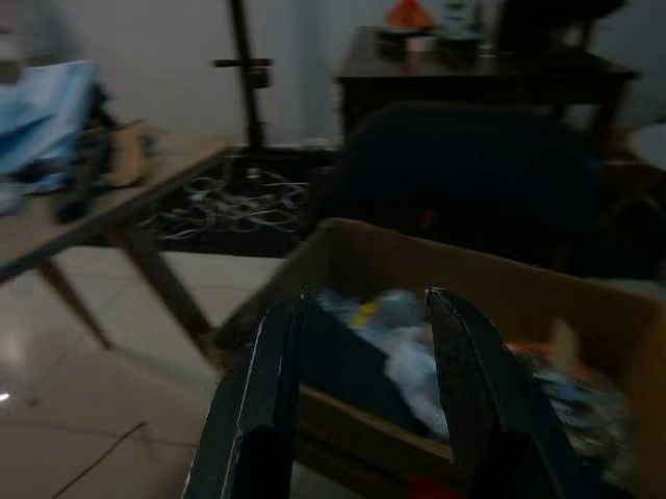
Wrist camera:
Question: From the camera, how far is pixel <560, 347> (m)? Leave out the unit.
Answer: 0.540

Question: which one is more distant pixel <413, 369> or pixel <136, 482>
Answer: pixel <136, 482>

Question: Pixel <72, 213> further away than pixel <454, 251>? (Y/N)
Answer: N

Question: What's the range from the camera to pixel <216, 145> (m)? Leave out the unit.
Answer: 0.587

